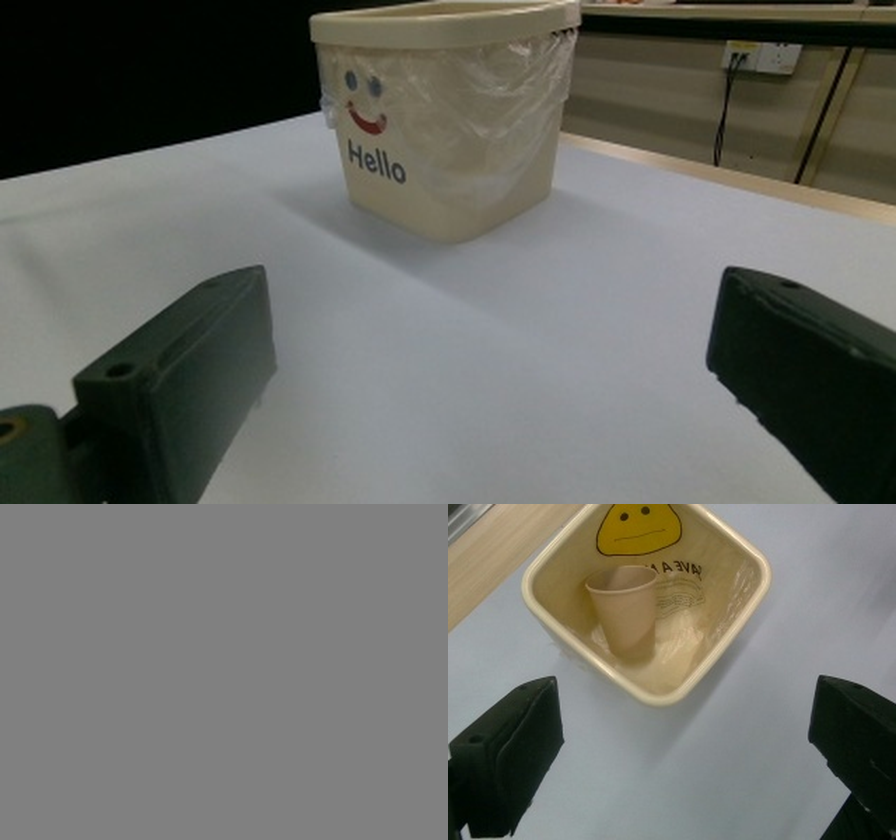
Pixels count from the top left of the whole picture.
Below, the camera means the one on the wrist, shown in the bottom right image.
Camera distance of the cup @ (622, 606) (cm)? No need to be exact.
33 cm
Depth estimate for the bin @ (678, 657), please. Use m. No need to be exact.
0.37 m
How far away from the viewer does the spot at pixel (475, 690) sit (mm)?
346 mm
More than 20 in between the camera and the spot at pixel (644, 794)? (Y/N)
N
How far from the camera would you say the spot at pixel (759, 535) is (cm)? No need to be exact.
41 cm
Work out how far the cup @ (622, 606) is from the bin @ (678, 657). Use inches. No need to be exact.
4 in
